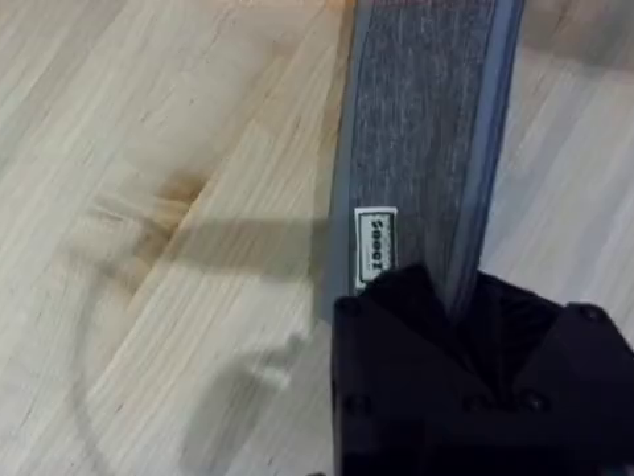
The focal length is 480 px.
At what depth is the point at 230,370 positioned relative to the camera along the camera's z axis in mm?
255

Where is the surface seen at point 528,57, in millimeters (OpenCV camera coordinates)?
(123, -105, 279)

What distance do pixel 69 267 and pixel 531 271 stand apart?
9.89 inches

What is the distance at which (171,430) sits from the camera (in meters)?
0.25

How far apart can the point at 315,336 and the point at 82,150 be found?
0.16 meters

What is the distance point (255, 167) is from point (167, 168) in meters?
0.05

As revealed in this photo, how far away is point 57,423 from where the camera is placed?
0.25 metres

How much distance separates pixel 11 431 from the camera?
0.25 m

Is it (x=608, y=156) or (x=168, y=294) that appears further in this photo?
(x=608, y=156)

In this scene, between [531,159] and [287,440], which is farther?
[531,159]

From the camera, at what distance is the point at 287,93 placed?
0.879ft

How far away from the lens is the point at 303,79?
0.27 metres

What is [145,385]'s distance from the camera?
0.25 metres

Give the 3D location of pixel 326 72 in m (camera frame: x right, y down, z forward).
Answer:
(0.006, -0.093, 0.270)

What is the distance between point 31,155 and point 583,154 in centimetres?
30.6

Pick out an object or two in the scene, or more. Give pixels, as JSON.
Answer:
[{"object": "small white label", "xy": [375, 247]}, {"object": "bag", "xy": [425, 120]}]

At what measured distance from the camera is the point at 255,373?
25.6 centimetres
